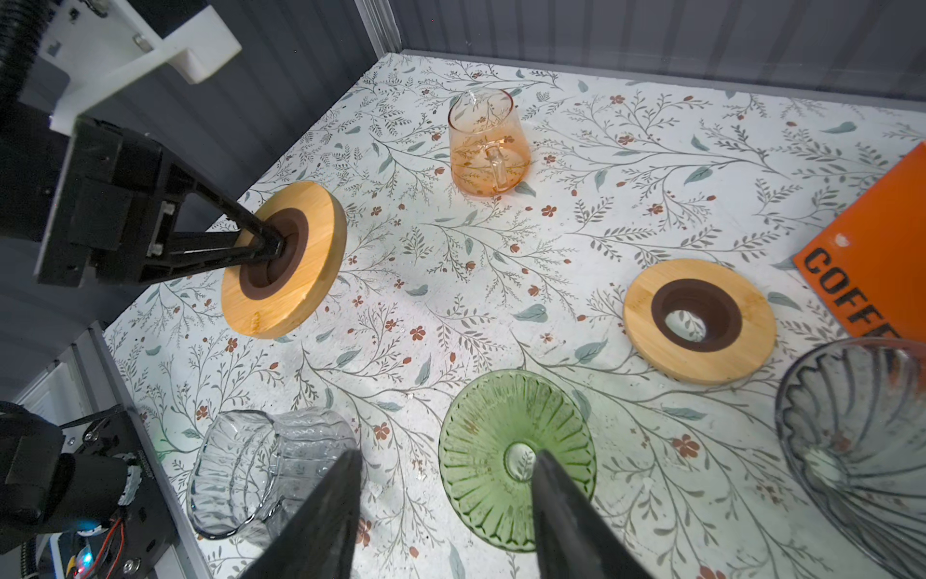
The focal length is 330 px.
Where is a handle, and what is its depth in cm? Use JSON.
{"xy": [493, 153], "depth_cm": 35.2}
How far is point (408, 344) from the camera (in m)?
0.348
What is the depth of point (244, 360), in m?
0.401
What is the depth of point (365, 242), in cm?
44.0
